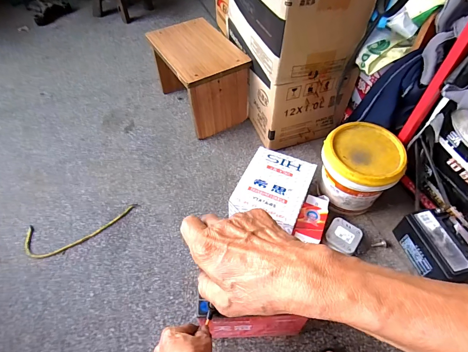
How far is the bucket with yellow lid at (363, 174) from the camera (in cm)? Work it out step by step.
Edge pixels: (360, 121), (360, 213)
Real size ≈ 22.1 cm
Apparent size = 213 − 121 = 92 px
Focal length ≈ 300 px
Distance = focal length × real size ÷ apparent size = 300 × 22.1 ÷ 92 = 72.1 cm
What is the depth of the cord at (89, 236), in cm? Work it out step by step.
Edge pixels: (27, 229), (137, 206)
Real size ≈ 27.4 cm
Apparent size = √((137 − 27)² + (229 − 206)²) = 112 px
Distance = focal length × real size ÷ apparent size = 300 × 27.4 ÷ 112 = 73.4 cm
